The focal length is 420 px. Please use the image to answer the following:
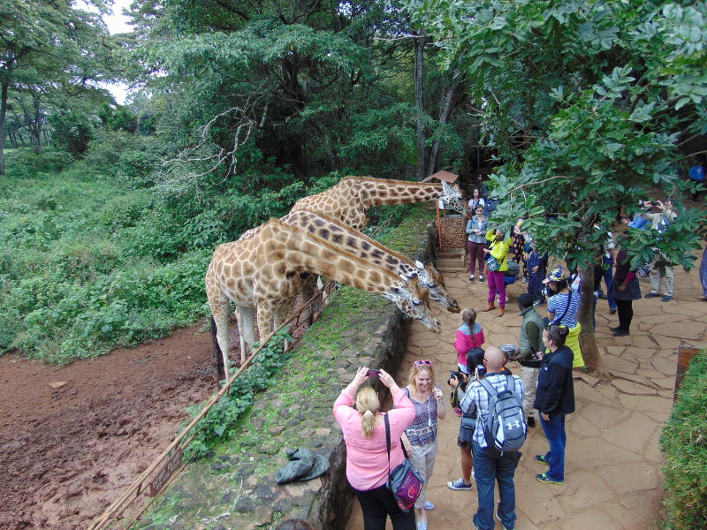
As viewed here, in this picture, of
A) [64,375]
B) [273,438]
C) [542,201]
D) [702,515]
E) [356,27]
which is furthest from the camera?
[356,27]

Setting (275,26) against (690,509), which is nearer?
(690,509)

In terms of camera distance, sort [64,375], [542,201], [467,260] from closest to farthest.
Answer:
[542,201], [64,375], [467,260]

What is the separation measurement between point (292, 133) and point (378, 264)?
11849mm

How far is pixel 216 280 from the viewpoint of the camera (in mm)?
6746

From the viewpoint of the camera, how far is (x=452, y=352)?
7.27 metres

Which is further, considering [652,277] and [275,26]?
[275,26]

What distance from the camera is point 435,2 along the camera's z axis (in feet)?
15.0

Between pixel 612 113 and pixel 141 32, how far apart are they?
3318 centimetres

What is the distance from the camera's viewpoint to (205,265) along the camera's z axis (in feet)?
39.2

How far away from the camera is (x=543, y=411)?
4.20m

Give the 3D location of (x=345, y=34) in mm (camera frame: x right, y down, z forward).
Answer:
(-270, -7408, 13523)

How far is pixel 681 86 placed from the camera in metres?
3.04

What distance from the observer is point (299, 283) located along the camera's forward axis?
21.0ft

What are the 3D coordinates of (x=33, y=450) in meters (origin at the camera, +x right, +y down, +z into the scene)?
(-4.59, 2.65, 6.02)

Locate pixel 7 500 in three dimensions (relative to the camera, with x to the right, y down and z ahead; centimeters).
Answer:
(-423, 288, 513)

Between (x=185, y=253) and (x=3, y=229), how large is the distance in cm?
646

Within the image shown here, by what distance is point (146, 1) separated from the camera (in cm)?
2625

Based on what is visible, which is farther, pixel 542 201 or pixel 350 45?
pixel 350 45

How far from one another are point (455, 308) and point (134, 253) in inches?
443

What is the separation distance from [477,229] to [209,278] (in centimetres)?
586

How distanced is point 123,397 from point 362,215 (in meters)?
5.79

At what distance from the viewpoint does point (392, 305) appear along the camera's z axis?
23.5 ft
